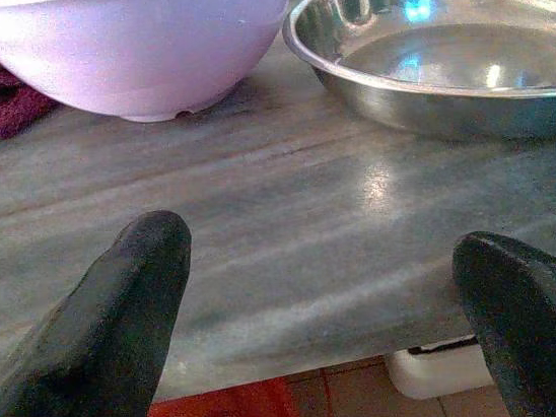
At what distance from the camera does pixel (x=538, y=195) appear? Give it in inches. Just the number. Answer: 4.5
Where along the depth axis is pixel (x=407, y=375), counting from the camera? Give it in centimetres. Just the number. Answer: 73.5
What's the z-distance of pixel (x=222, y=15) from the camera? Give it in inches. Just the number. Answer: 5.7
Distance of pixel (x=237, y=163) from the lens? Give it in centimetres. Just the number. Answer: 15.1
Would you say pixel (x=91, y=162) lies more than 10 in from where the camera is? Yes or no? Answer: No.
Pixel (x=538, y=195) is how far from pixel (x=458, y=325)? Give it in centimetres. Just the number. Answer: 4.8
